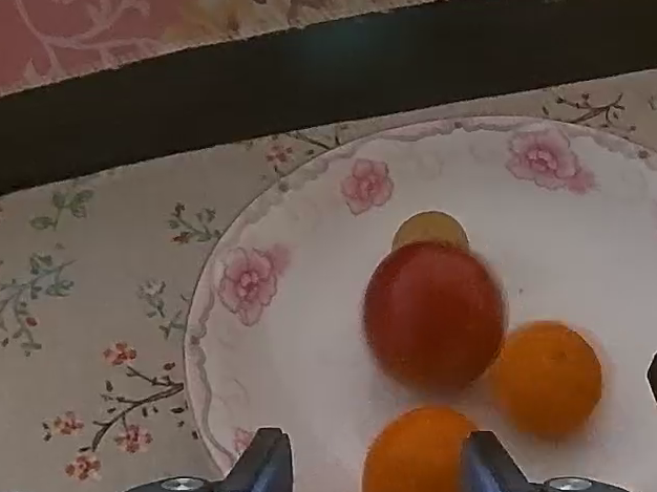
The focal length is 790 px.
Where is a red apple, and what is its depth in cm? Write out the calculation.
Position in the image: (433, 316)
Opposite edges: (362, 317), (505, 317)
Size in pixels = 505 - 362 = 143 px
Actual size ≈ 4.0 cm
Depth = focal length × actual size / size in pixels = 790 × 4.0 / 143 = 22.1 cm
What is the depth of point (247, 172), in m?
0.320
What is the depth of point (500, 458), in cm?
13.0
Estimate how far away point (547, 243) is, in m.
0.269
